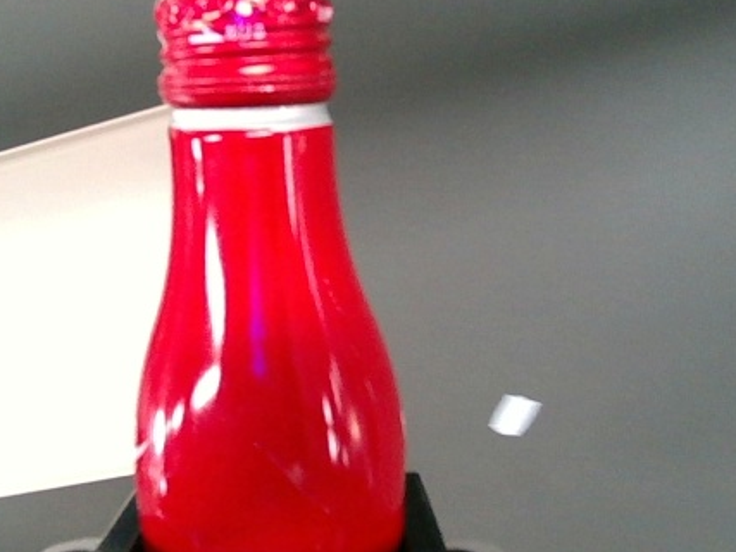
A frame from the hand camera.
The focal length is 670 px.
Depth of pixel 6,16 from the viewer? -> 0.466 m
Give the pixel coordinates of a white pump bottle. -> There isn't a white pump bottle in this view.
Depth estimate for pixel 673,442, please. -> 0.462 m
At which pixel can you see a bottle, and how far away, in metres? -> 266,345, 0.100 m
